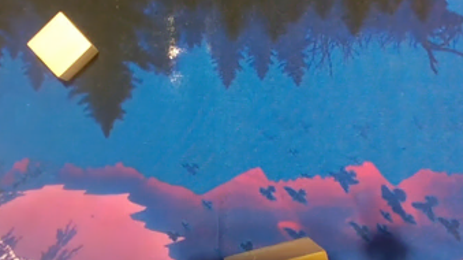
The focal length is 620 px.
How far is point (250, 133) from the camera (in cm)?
42.4
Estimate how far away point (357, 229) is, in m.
0.425
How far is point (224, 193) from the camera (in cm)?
42.5
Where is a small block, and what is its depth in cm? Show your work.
Location: (59, 44)
Endpoints: (43, 28), (82, 67)
Apparent size = sqrt((82 - 43)^2 + (67 - 28)^2) = 55 px
Real size: about 3.5 cm
Depth = focal length * real size / apparent size = 620 * 3.5 / 55 = 39.5 cm
